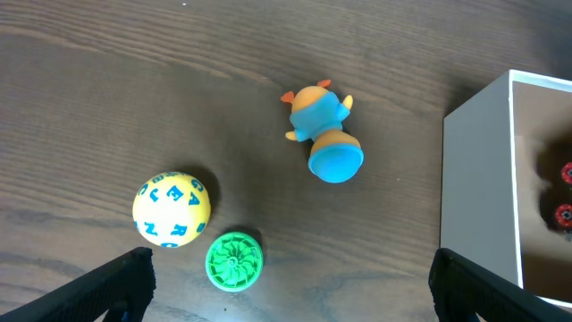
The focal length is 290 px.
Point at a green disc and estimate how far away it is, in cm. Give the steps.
Pixel: (234, 262)
Opposite edges: (234, 232), (234, 292)
Size in the image = 292 - 232 = 60 px
True size ≈ 5.2 cm
Distance = focal length · true size / size in the image = 290 · 5.2 / 60 = 25.1 cm
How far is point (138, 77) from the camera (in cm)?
33.3
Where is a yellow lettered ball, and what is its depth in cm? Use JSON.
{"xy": [172, 208], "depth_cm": 23.4}
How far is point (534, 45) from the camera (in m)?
0.390
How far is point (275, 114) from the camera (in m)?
0.332
